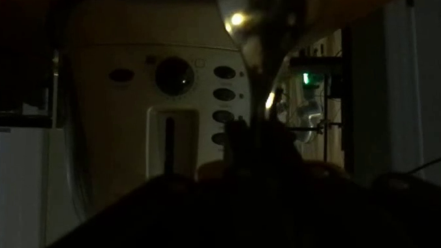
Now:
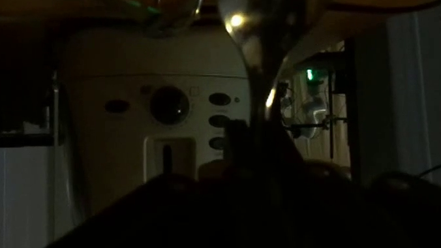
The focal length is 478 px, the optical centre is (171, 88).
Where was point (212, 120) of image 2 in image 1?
[216, 93]
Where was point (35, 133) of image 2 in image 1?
[33, 114]
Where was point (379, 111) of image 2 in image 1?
[374, 116]
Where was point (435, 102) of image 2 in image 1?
[430, 109]
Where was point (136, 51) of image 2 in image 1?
[142, 20]
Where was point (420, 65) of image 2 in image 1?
[417, 72]
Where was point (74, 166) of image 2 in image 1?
[75, 137]
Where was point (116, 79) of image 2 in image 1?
[121, 48]
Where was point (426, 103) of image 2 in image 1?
[421, 110]
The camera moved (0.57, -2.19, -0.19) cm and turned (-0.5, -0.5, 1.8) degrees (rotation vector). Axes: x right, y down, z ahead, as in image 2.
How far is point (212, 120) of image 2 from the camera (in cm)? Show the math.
Match in image 1: (216, 93)
Lens distortion: small
Without the rotation = (216, 93) rotated by (0.5, 0.5, -1.8) degrees = (220, 87)
Parallax in y = 87 − 120 = -33 px
Pixels from centre = 87 − 88 = -1 px
Depth = (focal length × move down − pixels from centre × move ahead) ÷ parallax = (478 × (-2.19) − (-1) × (-0.19)) ÷ (-33) = (-1046.82 − 0.19) ÷ (-33) = -1047.01 ÷ (-33) = 31.7 cm
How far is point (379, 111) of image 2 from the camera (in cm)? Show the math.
Match in image 1: (374, 116)
Lens distortion: small
Without the rotation = (374, 116) rotated by (0.5, 0.5, -1.8) degrees = (380, 105)
Parallax in y = 105 − 111 = -6 px, too small to triangulate
Depth by eye ≈ 226.1 cm
